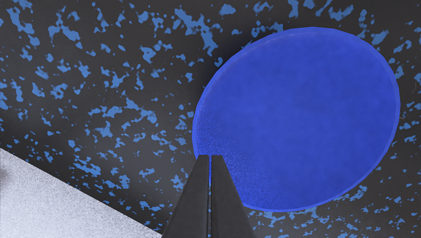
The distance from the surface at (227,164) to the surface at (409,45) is 7.4 inches.
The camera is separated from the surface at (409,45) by 7.1 inches.
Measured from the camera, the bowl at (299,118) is 7.9 inches away.
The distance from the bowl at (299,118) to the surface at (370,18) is 3.8 inches.
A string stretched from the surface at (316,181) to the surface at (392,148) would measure 3.8 inches.
